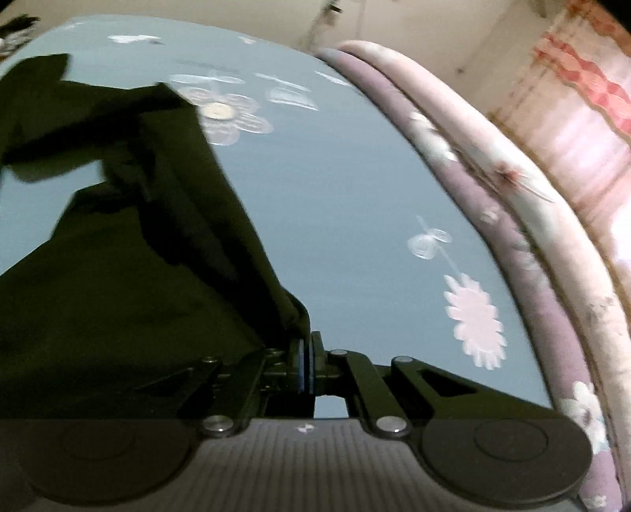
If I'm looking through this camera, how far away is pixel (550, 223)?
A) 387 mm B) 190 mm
A
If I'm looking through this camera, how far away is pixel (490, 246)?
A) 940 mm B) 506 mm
B
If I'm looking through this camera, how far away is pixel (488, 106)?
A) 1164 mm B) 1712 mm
B
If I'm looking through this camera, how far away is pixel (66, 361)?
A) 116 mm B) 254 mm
A
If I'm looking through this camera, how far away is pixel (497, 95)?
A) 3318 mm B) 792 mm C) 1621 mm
C
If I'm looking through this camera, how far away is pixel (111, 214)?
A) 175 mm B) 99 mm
A
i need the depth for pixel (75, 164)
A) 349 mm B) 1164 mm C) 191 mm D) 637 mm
C
